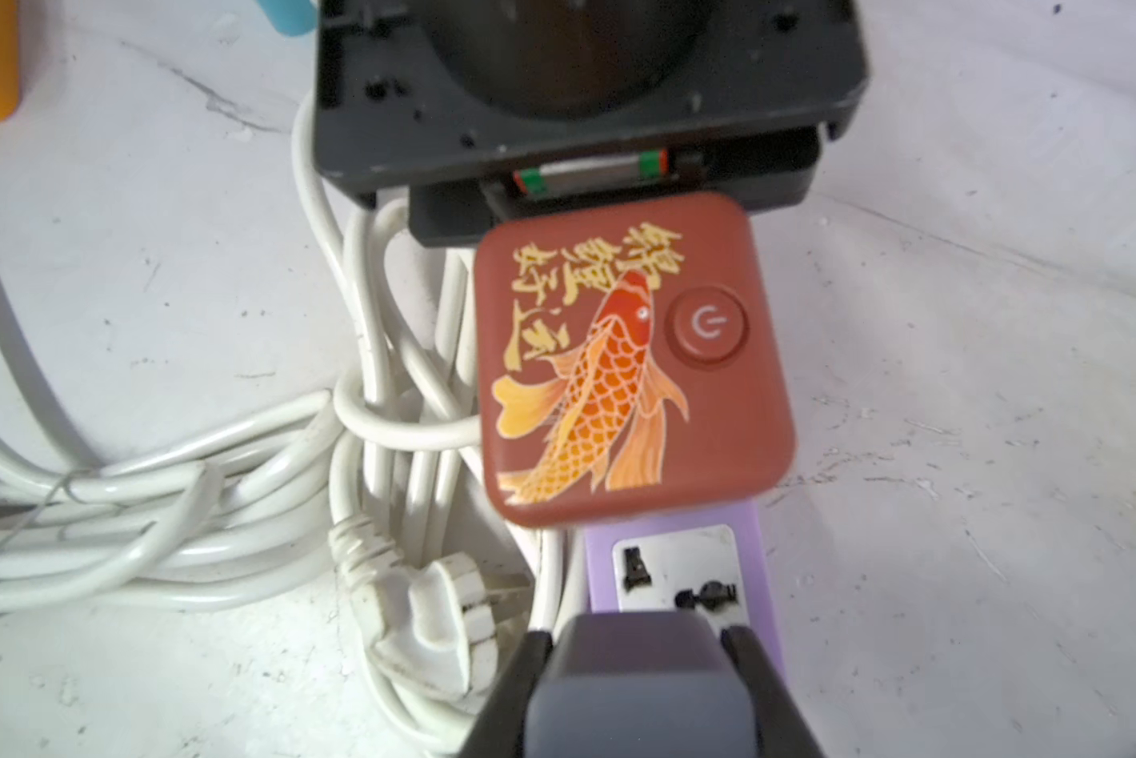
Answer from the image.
In camera coordinates, the red cube socket has a depth of 94 mm.
Side to side, the width of the red cube socket is about 53 mm.
